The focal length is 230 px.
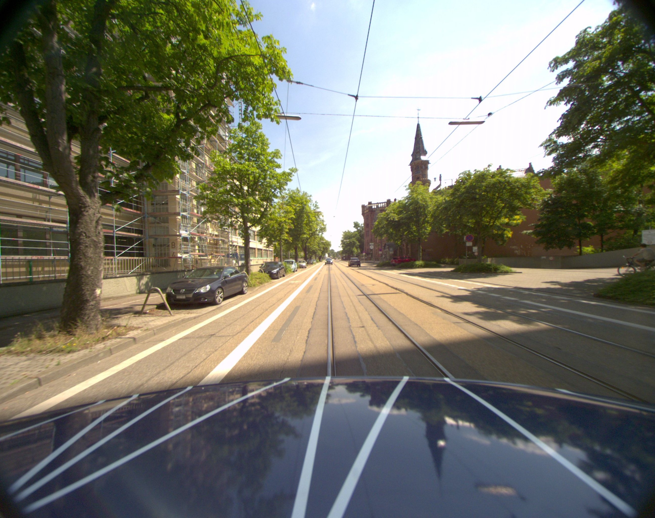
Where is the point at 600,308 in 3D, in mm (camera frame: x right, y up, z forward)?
(7741, -1333, 6564)

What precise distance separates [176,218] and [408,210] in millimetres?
26308

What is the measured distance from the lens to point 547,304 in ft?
24.0

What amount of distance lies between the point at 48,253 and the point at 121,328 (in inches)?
640

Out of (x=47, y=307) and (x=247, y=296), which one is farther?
(x=247, y=296)

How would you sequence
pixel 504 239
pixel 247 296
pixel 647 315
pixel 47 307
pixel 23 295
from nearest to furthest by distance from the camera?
pixel 647 315 < pixel 23 295 < pixel 47 307 < pixel 247 296 < pixel 504 239

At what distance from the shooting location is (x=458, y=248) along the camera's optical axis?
38754 mm

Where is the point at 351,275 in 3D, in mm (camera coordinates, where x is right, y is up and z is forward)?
(2008, -1235, 20769)

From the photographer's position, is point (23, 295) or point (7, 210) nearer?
point (23, 295)

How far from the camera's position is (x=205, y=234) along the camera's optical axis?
27612 millimetres

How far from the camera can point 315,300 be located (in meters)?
9.32

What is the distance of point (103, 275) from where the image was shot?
59.8 feet

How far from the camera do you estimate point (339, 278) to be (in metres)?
17.8

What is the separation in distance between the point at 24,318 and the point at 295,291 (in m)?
8.87

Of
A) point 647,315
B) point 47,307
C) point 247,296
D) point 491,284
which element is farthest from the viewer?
point 491,284

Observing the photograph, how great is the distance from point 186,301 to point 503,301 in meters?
10.7

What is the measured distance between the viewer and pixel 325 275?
21598 millimetres

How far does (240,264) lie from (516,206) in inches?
958

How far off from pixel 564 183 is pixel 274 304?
106 feet

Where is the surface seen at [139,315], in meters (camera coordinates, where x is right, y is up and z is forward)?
(-6.04, -1.73, 7.36)

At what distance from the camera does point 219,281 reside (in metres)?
8.95

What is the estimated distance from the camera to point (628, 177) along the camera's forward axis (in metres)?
10.2

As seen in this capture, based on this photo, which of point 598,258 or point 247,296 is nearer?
point 247,296
